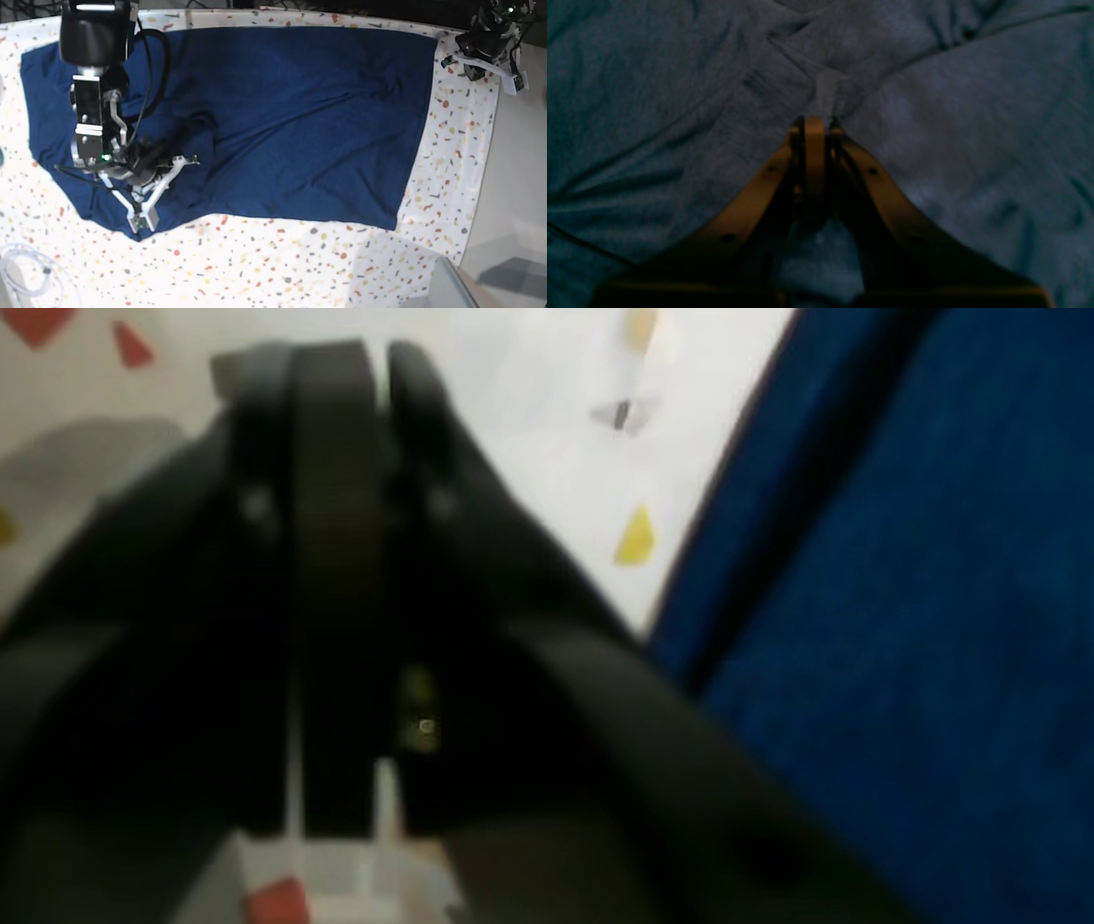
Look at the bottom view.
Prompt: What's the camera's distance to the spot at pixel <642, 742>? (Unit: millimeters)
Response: I'd say 75 millimeters.

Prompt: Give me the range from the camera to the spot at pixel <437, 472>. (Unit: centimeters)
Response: The spot at pixel <437, 472> sits about 10 centimeters away.

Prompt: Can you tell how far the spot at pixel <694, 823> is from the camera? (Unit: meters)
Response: It's 0.07 meters away.

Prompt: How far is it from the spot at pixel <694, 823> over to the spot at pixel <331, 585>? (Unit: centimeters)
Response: It's about 4 centimeters.

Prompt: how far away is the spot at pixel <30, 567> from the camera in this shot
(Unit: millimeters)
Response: Looks like 138 millimeters.

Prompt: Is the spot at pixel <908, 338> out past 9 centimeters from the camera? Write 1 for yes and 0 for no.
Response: 1

